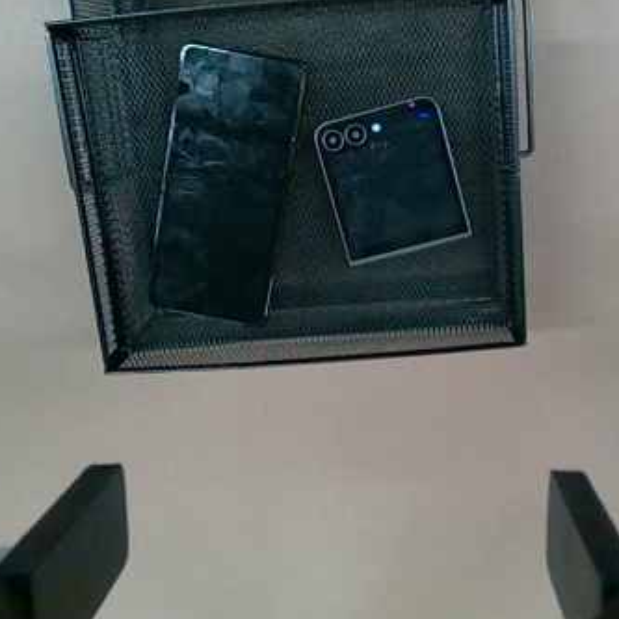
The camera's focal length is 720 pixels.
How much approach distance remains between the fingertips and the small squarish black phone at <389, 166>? About 24.6 centimetres, forward only.
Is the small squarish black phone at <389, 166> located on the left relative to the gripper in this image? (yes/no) no
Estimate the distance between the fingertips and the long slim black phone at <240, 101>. Around 27.7 centimetres, I'd say.
